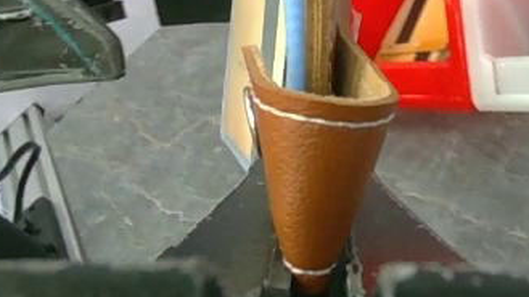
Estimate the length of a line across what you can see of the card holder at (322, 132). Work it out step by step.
Physical size ≈ 1.4 cm
Edges: (266, 173), (382, 146)
Apparent size = sqrt((382 - 266)^2 + (173 - 146)^2) = 119 px
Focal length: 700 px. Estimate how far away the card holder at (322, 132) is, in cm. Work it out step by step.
Depth = focal length * physical size / apparent size = 700 * 1.4 / 119 = 8.2 cm
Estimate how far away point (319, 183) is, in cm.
7.8
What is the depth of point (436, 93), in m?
0.40
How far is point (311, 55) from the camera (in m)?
0.09
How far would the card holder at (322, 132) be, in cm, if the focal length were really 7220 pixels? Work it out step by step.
Depth = focal length * physical size / apparent size = 7220 * 1.4 / 119 = 84.9 cm
